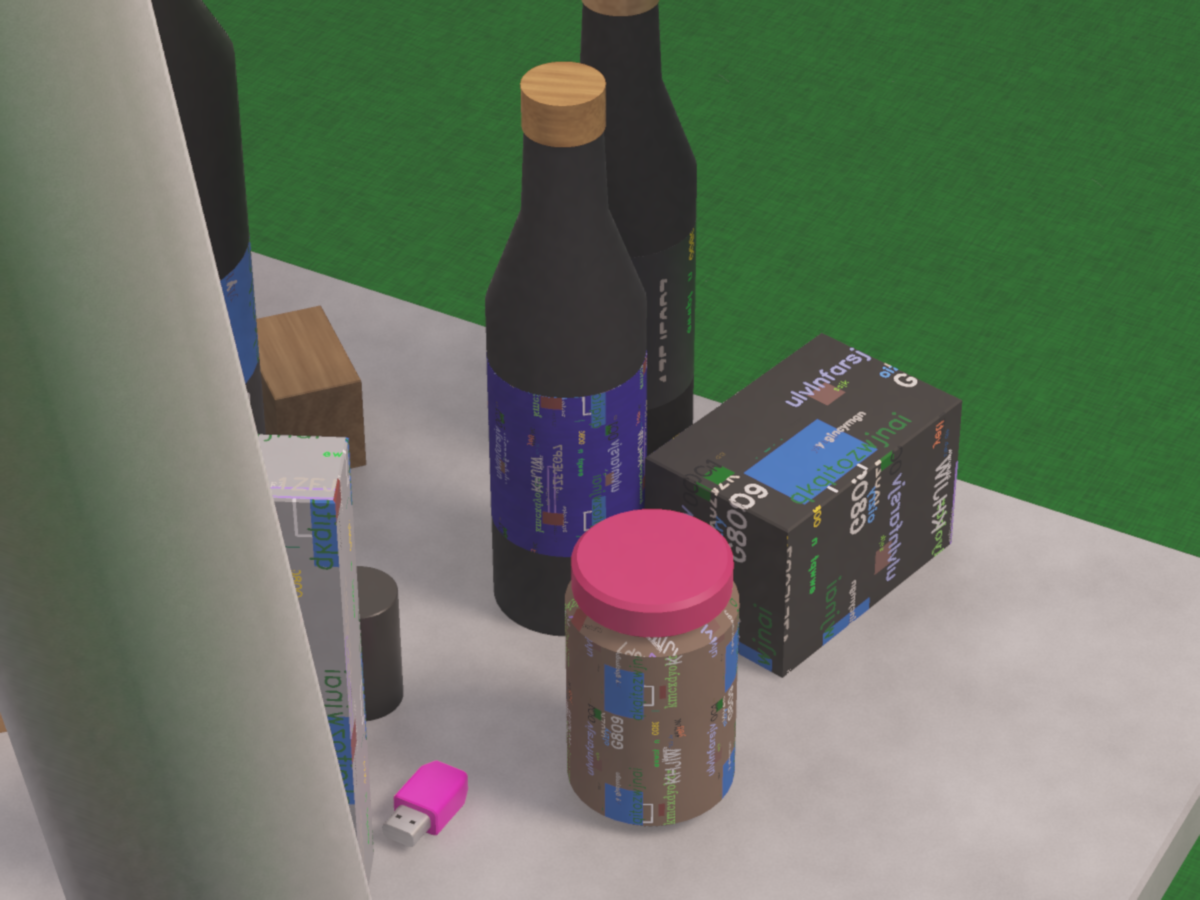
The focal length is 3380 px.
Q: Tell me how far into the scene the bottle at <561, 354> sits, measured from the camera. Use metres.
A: Roughly 1.23 m
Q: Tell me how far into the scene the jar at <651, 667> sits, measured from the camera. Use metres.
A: Roughly 1.17 m
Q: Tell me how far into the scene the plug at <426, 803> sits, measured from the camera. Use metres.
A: Roughly 1.22 m
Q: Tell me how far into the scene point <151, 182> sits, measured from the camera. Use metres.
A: Roughly 0.68 m
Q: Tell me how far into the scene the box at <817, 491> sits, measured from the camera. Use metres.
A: Roughly 1.27 m
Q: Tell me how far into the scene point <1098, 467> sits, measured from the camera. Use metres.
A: Roughly 2.54 m
